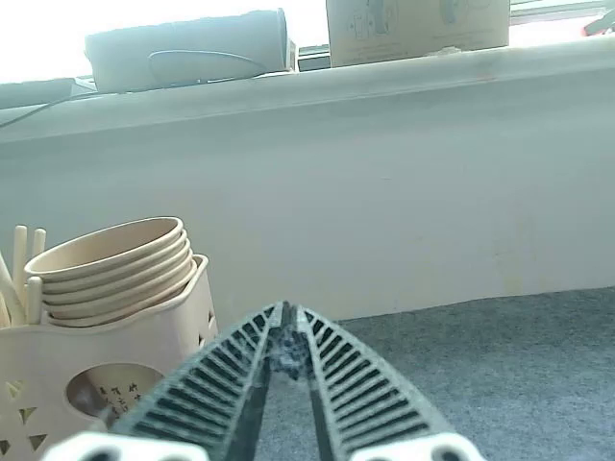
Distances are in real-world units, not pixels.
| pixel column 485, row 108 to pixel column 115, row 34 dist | 0.357 m |
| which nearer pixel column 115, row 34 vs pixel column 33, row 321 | pixel column 33, row 321 |
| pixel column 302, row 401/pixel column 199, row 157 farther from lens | pixel column 199, row 157 |
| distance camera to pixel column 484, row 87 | 0.428 m |
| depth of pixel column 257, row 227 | 0.467 m |
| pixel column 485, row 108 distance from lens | 0.436 m |
